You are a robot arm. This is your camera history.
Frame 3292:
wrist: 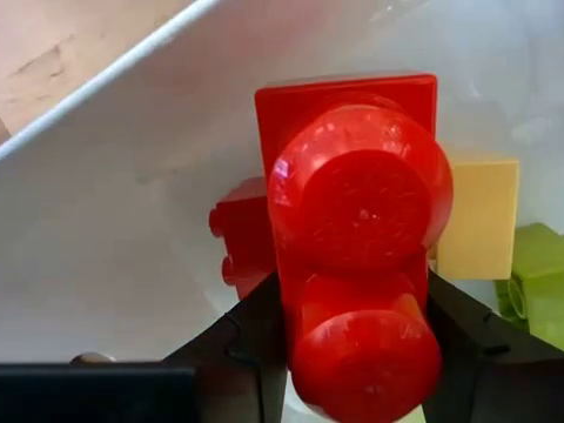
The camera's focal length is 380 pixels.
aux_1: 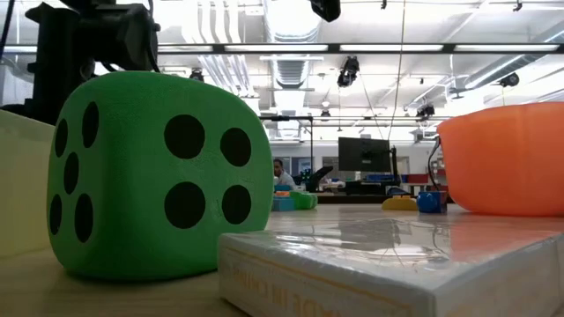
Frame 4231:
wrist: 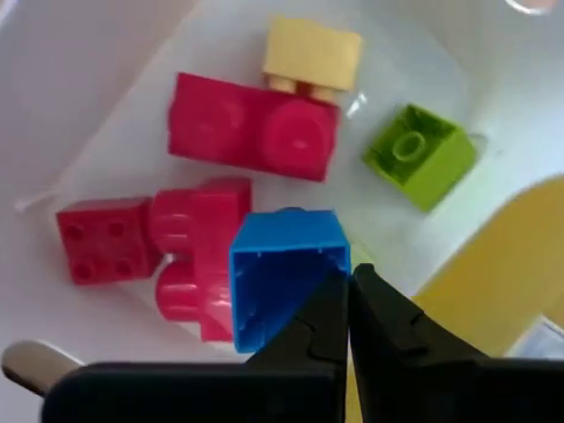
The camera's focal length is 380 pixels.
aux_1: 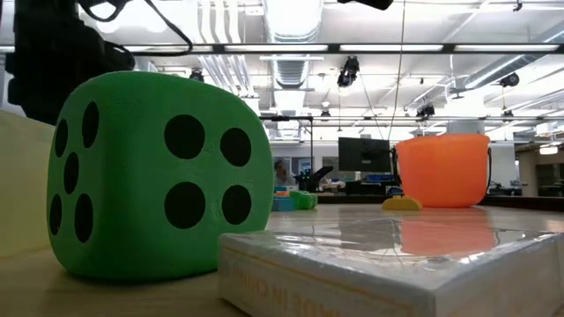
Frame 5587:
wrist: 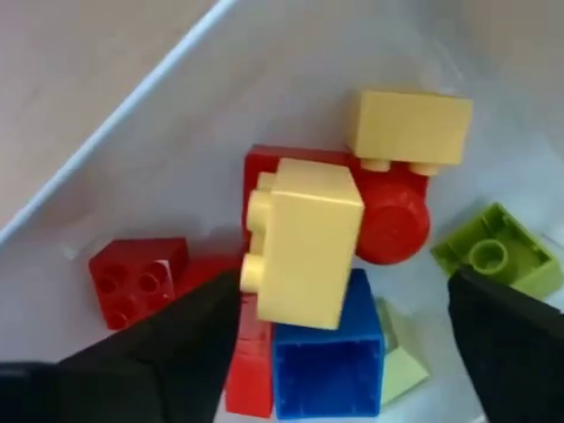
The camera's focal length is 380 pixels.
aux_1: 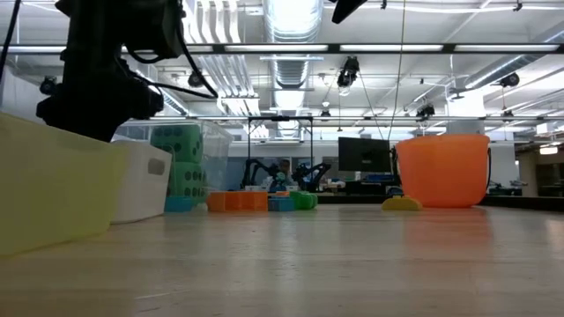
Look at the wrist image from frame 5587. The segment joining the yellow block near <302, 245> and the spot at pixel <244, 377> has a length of 7.5 centimetres.
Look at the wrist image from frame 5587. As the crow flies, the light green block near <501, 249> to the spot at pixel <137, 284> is 13.2 centimetres.
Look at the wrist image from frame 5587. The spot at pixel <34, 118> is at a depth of 15.3 centimetres.
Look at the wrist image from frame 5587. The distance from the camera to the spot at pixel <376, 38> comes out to 13.2 centimetres.
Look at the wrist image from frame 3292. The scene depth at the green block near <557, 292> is 9.8 centimetres.
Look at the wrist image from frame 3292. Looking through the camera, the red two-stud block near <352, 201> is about 6.0 centimetres away.
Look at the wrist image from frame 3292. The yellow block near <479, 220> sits 9.4 centimetres from the camera.
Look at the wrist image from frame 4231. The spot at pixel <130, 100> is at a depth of 16.2 centimetres.
